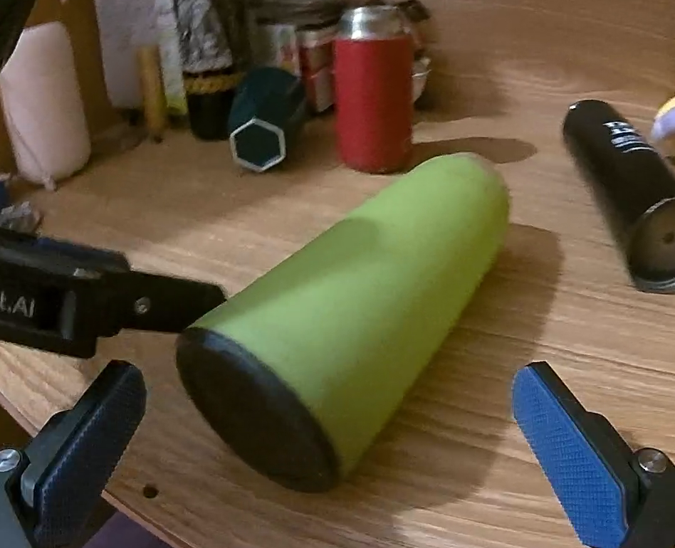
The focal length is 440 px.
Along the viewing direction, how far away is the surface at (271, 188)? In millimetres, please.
Close to 325 millimetres.
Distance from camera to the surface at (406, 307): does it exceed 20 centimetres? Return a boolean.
false
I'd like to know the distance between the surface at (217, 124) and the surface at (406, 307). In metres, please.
My estimate is 0.339 metres.
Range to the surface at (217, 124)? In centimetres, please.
Roughly 40.4 centimetres from the viewpoint.
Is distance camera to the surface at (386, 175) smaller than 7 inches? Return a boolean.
false
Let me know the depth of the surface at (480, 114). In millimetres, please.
About 465 millimetres.
